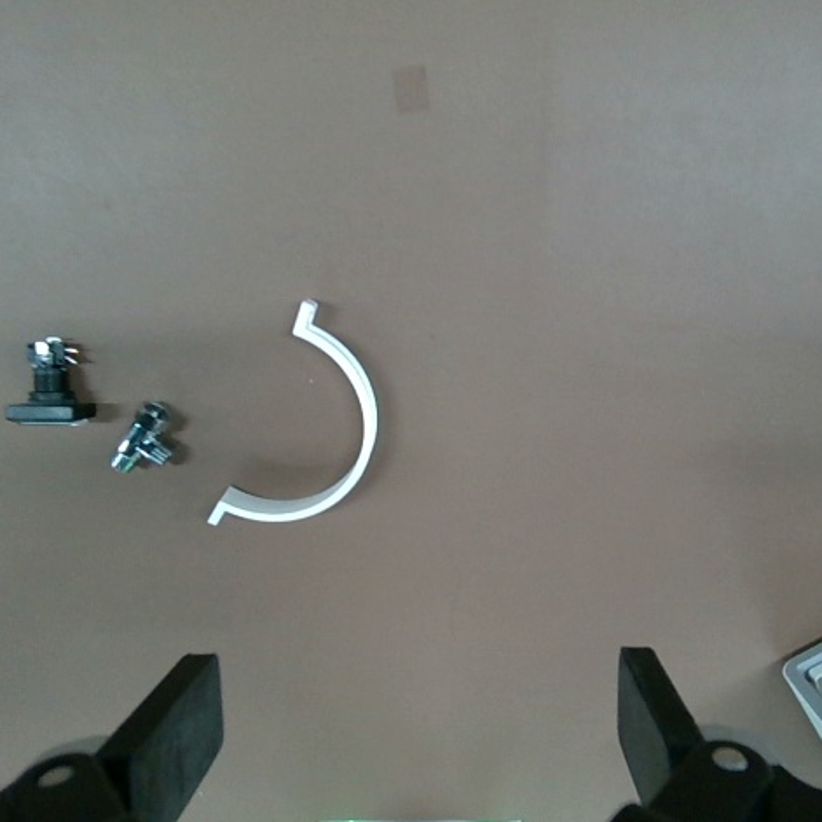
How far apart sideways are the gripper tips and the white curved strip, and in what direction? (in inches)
6.8 inches to the left
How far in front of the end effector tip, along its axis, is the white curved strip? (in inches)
about 14.8 inches
